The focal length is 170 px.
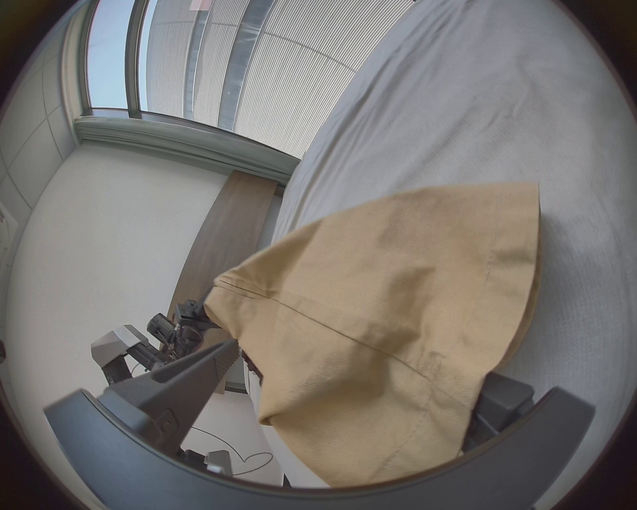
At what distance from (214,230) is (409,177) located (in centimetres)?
115.1

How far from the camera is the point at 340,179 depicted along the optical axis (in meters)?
0.342

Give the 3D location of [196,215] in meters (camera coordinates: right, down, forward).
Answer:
(-0.857, -0.281, 1.045)

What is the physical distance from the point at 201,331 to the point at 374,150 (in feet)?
1.555

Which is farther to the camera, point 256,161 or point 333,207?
point 256,161

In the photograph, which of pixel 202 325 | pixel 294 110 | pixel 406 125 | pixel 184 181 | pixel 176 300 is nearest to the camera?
pixel 406 125

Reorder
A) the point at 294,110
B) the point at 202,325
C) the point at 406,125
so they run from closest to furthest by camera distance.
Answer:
the point at 406,125, the point at 202,325, the point at 294,110

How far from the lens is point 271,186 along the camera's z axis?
51.74 inches

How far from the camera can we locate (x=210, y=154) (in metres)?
1.069

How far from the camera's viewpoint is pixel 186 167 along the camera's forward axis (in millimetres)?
1140

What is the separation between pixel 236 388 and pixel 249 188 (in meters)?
1.334

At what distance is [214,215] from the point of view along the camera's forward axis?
105.0 centimetres

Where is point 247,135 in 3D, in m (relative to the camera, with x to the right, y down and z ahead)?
(-0.543, -0.915, 1.097)

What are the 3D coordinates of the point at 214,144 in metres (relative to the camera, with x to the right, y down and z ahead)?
(-0.751, -0.800, 1.000)

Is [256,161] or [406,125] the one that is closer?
[406,125]

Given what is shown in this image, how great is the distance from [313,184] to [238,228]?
2.516 feet

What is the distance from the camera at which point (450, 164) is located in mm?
117

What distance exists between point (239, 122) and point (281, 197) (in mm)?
681

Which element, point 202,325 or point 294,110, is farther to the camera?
point 294,110

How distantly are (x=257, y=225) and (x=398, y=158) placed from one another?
1098mm

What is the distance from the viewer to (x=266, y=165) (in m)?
1.193

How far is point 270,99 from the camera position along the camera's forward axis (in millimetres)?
869

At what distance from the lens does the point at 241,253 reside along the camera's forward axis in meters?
1.032
